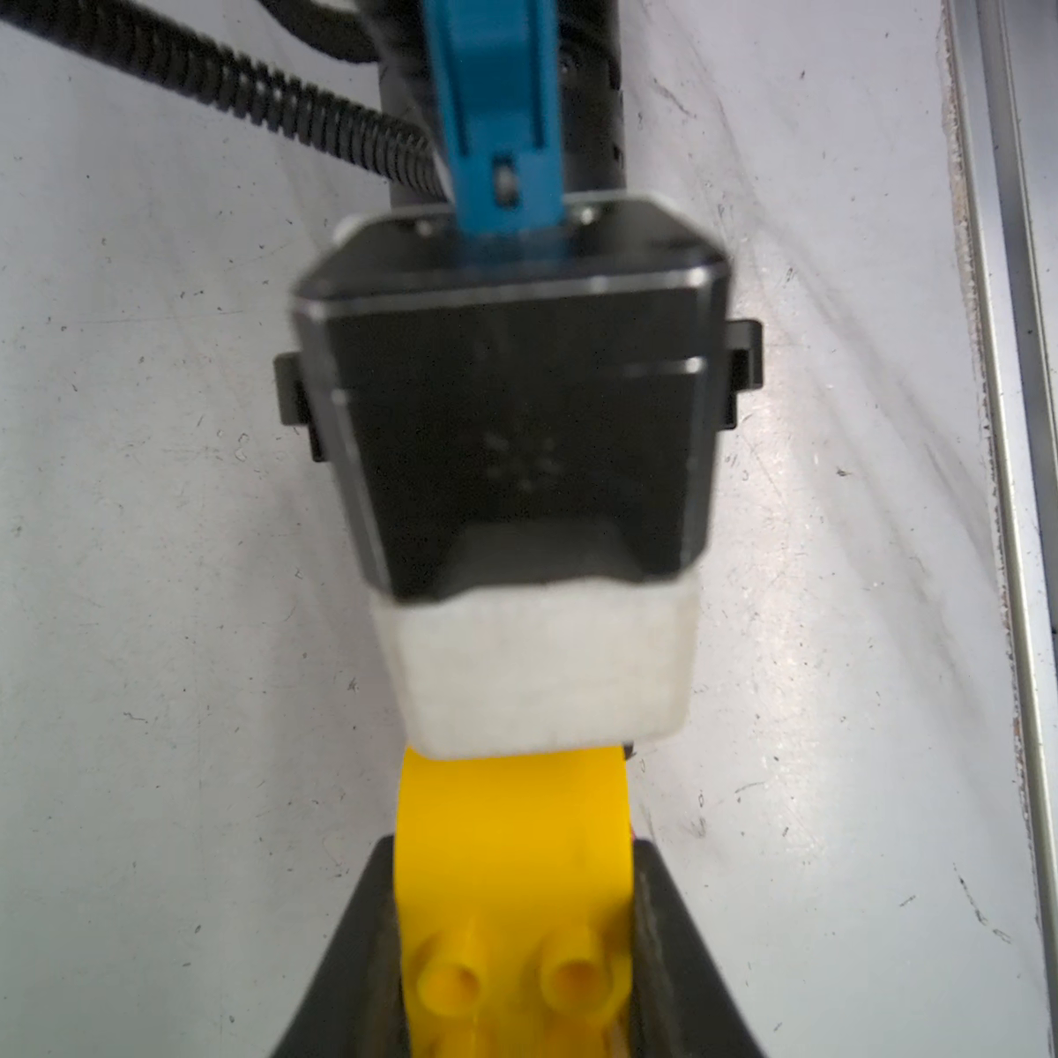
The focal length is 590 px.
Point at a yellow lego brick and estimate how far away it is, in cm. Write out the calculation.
Location: (515, 879)
Endpoints: (396, 902), (630, 902)
Size in pixels = 630 - 396 = 234 px
Physical size: about 3.1 cm
Depth = focal length * physical size / size in pixels = 590 * 3.1 / 234 = 7.8 cm
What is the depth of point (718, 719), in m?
0.192
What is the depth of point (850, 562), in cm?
19.8
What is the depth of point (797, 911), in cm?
18.8
